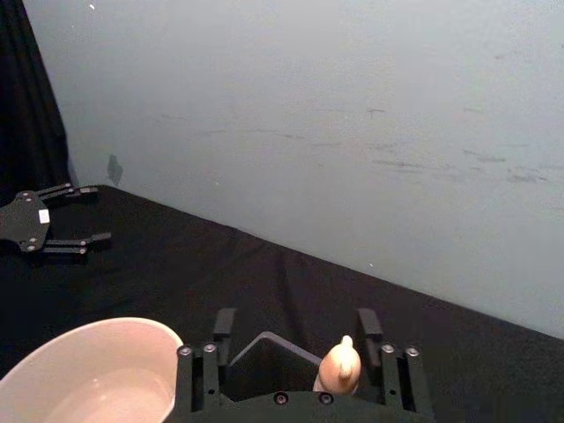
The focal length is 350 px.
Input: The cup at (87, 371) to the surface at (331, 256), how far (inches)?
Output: 13.2
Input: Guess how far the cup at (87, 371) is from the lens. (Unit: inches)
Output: 11.4
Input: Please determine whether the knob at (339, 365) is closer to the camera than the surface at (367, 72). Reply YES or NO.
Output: YES
